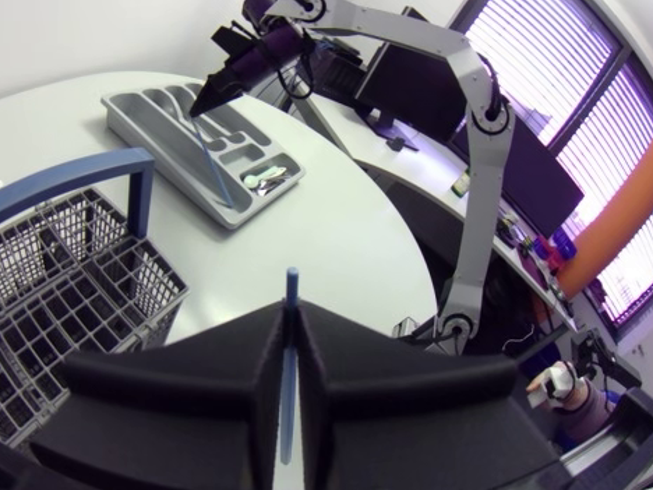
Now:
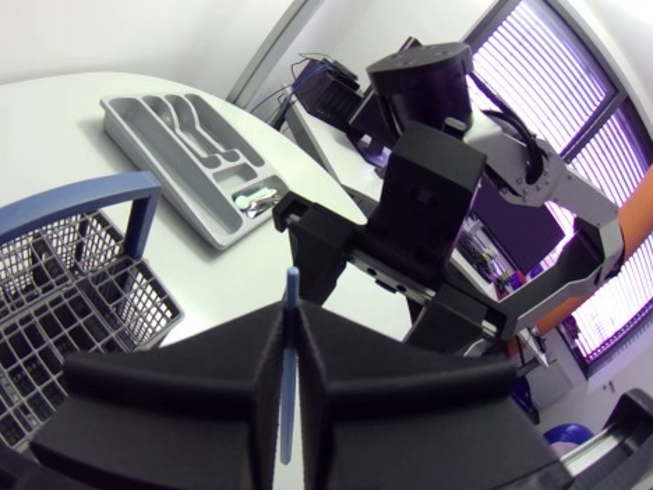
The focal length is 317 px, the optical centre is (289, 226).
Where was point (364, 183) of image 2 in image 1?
[377, 156]
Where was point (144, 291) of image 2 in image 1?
[150, 268]
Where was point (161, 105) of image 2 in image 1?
[162, 97]
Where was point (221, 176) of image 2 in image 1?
[227, 158]
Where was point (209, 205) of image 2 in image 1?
[219, 188]
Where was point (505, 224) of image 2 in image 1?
[526, 189]
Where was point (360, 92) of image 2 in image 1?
[364, 67]
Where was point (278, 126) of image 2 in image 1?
[286, 108]
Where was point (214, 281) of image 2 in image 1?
[225, 259]
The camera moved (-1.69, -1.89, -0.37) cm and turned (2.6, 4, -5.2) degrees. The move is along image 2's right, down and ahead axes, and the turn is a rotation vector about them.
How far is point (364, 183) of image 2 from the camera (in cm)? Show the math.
Match in image 1: (377, 156)
Lens distortion: small
Corrected for the turn = (377, 156) rotated by (-2.6, -4, 5.2) degrees = (358, 179)
Shift in x = 358 − 364 = -6 px, too small to triangulate
Depth ≈ 114.0 cm
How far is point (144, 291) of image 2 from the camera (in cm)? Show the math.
Match in image 1: (150, 268)
Lens distortion: too large to triangulate
Depth ≈ 24.0 cm
